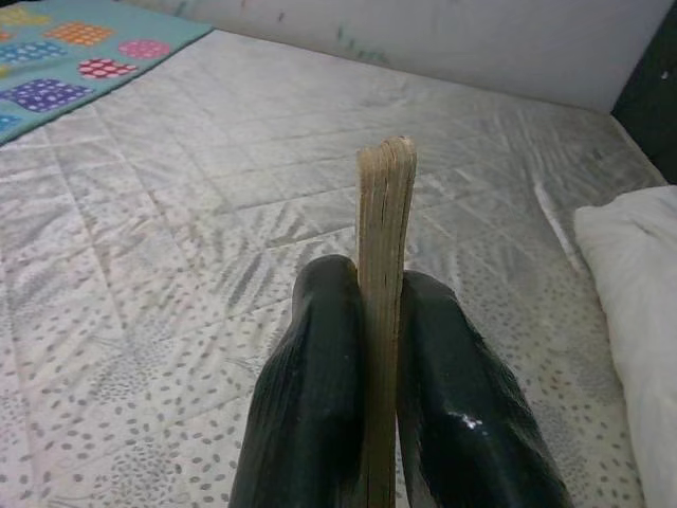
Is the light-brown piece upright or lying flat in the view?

Upright

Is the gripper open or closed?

The gripper is closed around a thin, light-brown piece.

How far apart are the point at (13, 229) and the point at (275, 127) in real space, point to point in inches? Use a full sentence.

A straight line from the point at (13, 229) to the point at (275, 127) would be 19.1 in long.

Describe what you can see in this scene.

Two dark, rounded gripper fingers hold a thin, light-brown piece that looks like wood, above a pale quilted surface with a small speckled pattern. A teal cloth with colourful patterned spots is at the upper left, and something white and soft like a pillow is at the right edge. A pale wall with a few greenish marks is in the background.

